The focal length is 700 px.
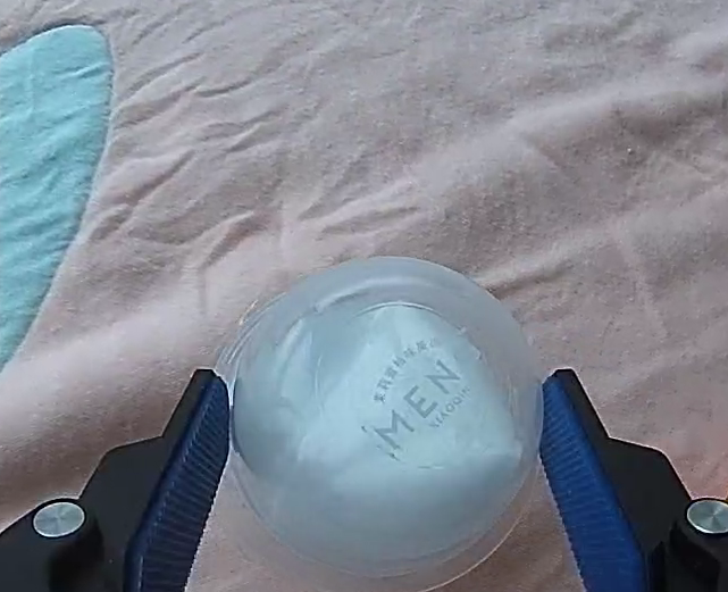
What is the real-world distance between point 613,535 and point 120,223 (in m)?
0.157

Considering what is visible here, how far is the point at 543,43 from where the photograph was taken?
0.241 metres

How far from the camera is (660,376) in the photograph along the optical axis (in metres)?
0.190

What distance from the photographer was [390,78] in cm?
22.5

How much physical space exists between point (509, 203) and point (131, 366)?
11.9 centimetres

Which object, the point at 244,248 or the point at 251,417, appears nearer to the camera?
the point at 251,417

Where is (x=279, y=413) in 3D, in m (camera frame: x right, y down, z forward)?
(-0.015, 0.021, 0.124)

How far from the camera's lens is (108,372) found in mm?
168

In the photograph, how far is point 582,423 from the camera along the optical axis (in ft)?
0.340

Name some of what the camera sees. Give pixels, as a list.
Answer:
- clear plastic cup [382, 426]

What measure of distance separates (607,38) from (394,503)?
0.208 m

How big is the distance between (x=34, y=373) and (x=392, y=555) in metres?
0.104

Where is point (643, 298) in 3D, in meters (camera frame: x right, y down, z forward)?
(0.084, 0.002, 0.200)

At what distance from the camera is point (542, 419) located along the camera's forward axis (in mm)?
130

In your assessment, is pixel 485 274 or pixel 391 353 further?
pixel 485 274

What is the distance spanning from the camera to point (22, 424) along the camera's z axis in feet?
0.526

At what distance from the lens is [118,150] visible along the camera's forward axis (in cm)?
20.1

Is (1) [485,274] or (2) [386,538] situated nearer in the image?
(2) [386,538]
